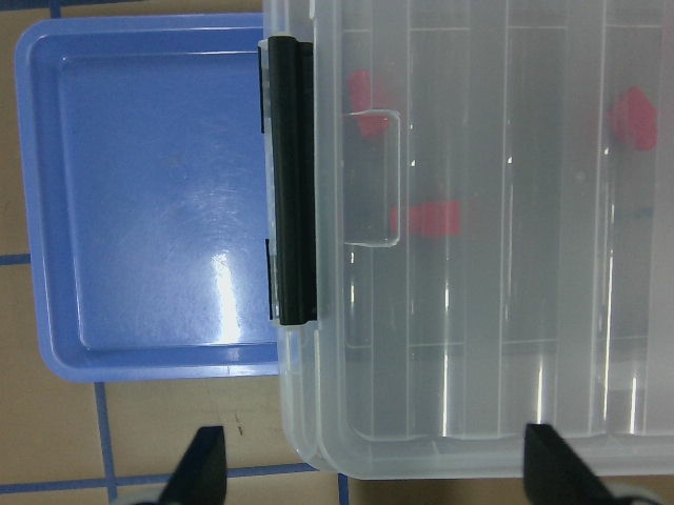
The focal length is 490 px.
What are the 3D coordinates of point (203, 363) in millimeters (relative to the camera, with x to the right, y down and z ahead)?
(-132, 107, 468)

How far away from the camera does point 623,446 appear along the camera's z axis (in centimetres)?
31.3

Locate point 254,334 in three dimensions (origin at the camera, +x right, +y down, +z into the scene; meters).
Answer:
(-0.087, 0.082, 0.484)

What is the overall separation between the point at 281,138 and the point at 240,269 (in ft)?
0.684

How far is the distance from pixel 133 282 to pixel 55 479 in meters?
0.223

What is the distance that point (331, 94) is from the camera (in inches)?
11.78

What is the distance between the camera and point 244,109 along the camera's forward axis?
46.3cm

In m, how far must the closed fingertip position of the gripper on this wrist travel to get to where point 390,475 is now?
0.177

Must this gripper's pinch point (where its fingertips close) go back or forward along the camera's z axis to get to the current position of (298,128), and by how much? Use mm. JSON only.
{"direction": "forward", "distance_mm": 140}

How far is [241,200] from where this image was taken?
47.1 cm

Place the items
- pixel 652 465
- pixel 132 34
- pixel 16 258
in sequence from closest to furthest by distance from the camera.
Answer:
1. pixel 652 465
2. pixel 132 34
3. pixel 16 258

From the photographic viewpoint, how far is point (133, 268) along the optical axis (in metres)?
0.475

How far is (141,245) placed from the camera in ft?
1.551

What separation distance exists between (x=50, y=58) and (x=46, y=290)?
21.5 centimetres

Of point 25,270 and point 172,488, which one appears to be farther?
point 25,270

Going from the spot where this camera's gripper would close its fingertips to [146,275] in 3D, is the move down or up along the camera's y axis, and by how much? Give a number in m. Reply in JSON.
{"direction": "up", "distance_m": 0.036}

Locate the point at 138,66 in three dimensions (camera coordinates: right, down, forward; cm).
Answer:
(-19.1, -17.4, 45.7)

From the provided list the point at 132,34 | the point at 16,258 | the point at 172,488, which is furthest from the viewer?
the point at 16,258

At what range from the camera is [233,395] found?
491 mm

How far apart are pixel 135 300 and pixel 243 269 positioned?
11.1 centimetres

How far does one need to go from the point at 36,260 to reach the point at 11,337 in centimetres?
9.3

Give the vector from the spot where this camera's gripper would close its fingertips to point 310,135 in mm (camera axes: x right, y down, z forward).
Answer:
(-31, -131, 143)

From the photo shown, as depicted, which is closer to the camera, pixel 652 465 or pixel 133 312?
pixel 652 465

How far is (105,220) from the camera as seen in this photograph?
470mm

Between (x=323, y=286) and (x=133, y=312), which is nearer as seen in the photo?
(x=323, y=286)

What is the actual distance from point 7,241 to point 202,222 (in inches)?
7.46

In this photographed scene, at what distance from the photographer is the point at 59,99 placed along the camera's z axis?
0.457 m
